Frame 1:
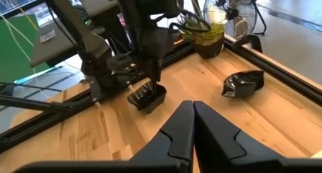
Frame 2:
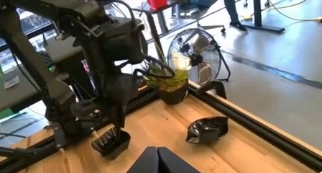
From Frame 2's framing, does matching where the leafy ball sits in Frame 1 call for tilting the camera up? No
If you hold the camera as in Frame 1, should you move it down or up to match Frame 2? Up
